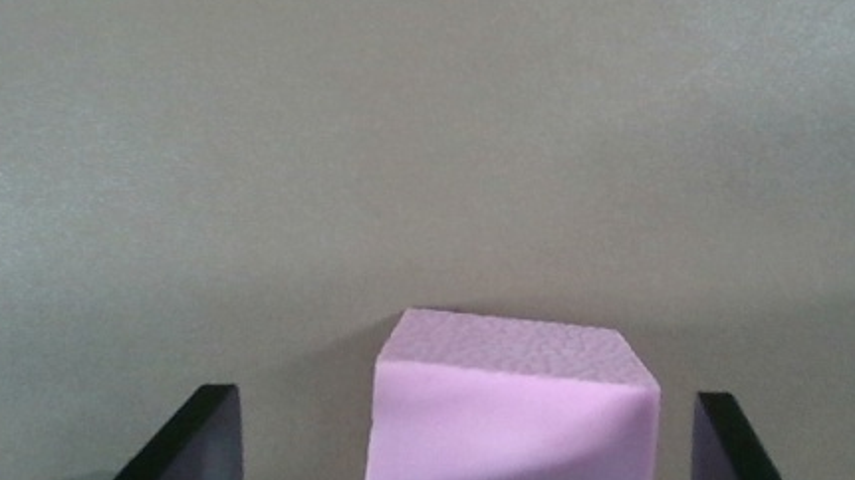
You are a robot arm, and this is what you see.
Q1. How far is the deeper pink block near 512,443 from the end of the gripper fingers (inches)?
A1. Straight-line range from the fingertips to the deeper pink block near 512,443: 0.6 inches.

